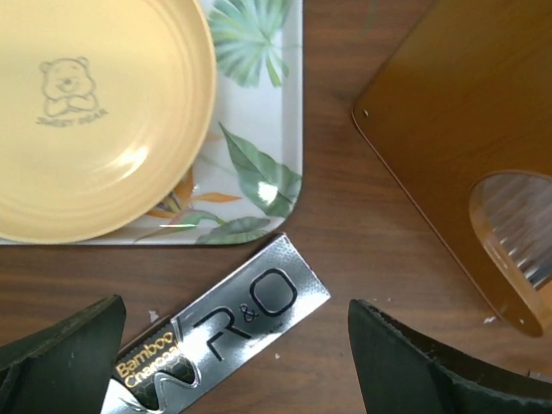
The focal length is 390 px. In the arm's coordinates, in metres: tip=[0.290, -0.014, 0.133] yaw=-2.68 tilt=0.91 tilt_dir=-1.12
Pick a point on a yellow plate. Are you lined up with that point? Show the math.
Yellow plate: at (72, 104)
Going straight down, the gripper lands at: (236, 294)
Error right in the picture ≈ -0.108 m
Error up in the picture ≈ 0.120 m
Picture right, in the arm's axes = (cos(yaw), sin(yaw)) = (cos(-2.68), sin(-2.68)) = (-0.895, -0.445)
Picture up, in the arm's axes = (-sin(yaw), cos(yaw)) = (0.445, -0.895)
Move = error right * picture right + error up * picture up = -0.108 * (-0.895, -0.445) + 0.120 * (0.445, -0.895) = (0.150, -0.059) m
New position = tip + move = (0.290, -0.014) + (0.150, -0.059) = (0.440, -0.073) m
Length of the move = sqrt(0.150^2 + (-0.059)^2) = 0.161 m
Lined up (within 0.02 m)? 0.161 >= 0.02, so no
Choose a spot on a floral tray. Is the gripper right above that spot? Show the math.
Floral tray: at (240, 191)
Going straight down, the gripper lands at: (236, 294)
Error right in the picture ≈ 0.002 m
Error up in the picture ≈ 0.066 m
Picture right, in the arm's axes = (cos(yaw), sin(yaw)) = (cos(-2.68), sin(-2.68)) = (-0.895, -0.445)
Picture up, in the arm's axes = (-sin(yaw), cos(yaw)) = (0.445, -0.895)
Move = error right * picture right + error up * picture up = 0.002 * (-0.895, -0.445) + 0.066 * (0.445, -0.895) = (0.028, -0.060) m
New position = tip + move = (0.290, -0.014) + (0.028, -0.060) = (0.318, -0.074) m
Length of the move = sqrt(0.028^2 + (-0.060)^2) = 0.066 m
Lined up (within 0.02 m)? 0.066 >= 0.02, so no
